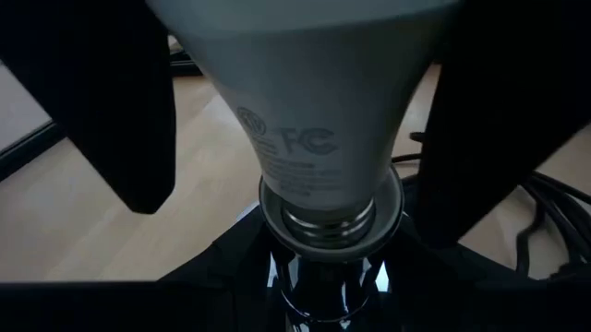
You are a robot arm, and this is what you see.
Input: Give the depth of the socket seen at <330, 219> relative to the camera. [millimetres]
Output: 71 mm from the camera.
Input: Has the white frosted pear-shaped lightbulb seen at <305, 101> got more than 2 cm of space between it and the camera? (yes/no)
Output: yes
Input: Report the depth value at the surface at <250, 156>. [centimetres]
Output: About 32 cm from the camera.
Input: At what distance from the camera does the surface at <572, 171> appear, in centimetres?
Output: The camera is 23 cm from the surface at <572, 171>.
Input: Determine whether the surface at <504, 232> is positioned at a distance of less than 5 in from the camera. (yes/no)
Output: no
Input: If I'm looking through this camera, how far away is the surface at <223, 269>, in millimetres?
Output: That's 63 mm.
